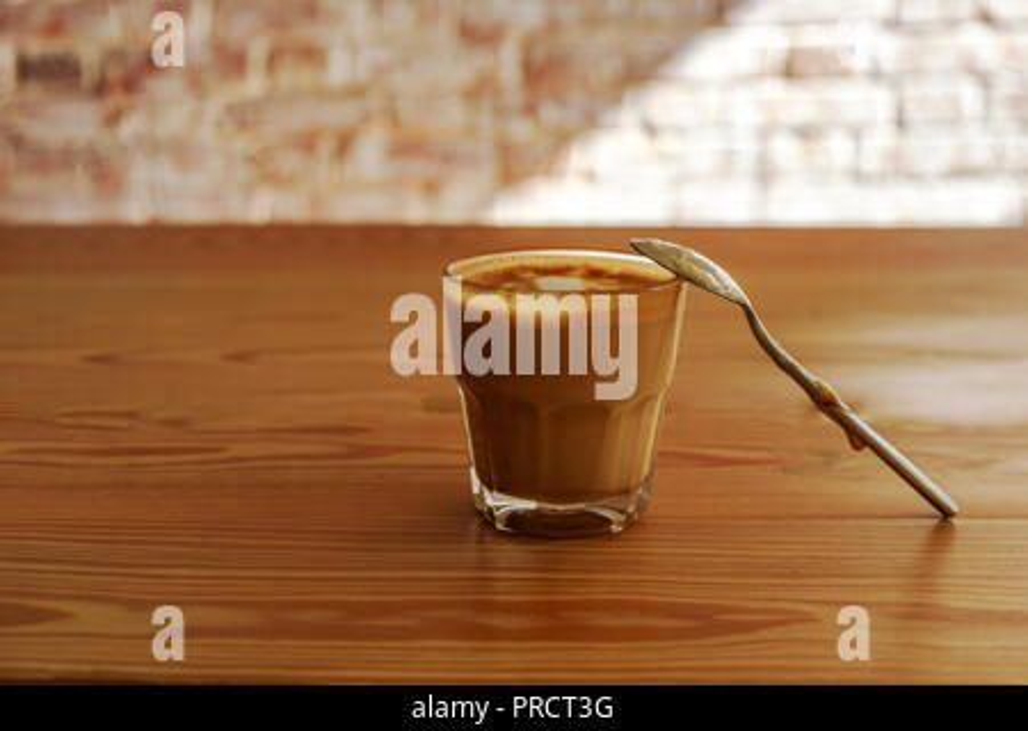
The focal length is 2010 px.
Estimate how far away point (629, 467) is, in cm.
63.8
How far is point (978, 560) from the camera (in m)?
0.610
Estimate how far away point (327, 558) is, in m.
0.611
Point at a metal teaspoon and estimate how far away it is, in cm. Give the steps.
Position in the image: (791, 366)
Endpoints: (633, 238), (953, 515)
Apparent size = sqrt((953 - 633)^2 + (515 - 238)^2) = 423 px
True size: about 13.3 cm
Distance from the camera = focal length * true size / apparent size = 2010 * 13.3 / 423 = 63.2 cm
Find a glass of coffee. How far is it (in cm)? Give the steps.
Position in the image: (560, 382)
Endpoints: (560, 250), (563, 535)
Apparent size = sqrt((563 - 560)^2 + (535 - 250)^2) = 285 px
True size: about 8.9 cm
Distance from the camera = focal length * true size / apparent size = 2010 * 8.9 / 285 = 62.8 cm
